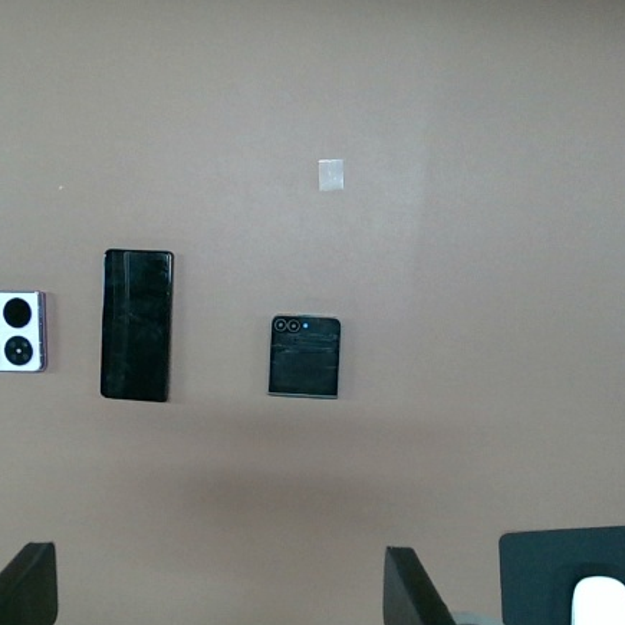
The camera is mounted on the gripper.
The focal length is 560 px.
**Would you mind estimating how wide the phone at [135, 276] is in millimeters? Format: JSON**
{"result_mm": 72}

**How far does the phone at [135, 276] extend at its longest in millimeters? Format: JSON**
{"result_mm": 155}

